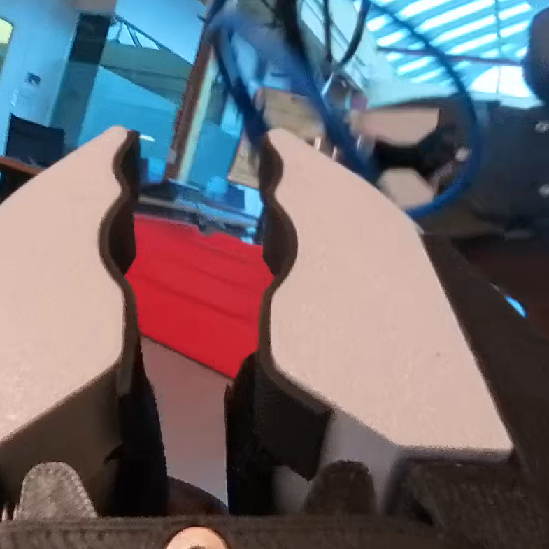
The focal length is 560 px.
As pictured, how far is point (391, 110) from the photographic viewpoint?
1.086 feet

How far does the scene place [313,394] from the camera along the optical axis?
73 mm

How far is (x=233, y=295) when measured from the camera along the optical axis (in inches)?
19.34

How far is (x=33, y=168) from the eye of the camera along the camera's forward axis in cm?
250.0

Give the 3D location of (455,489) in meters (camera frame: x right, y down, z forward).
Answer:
(0.018, 0.021, 0.067)

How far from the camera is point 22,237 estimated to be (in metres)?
0.09

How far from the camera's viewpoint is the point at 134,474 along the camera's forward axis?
240mm

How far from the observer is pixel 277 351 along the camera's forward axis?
77 mm

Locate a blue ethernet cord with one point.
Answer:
[326,105]

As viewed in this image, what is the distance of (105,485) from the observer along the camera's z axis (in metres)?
0.23
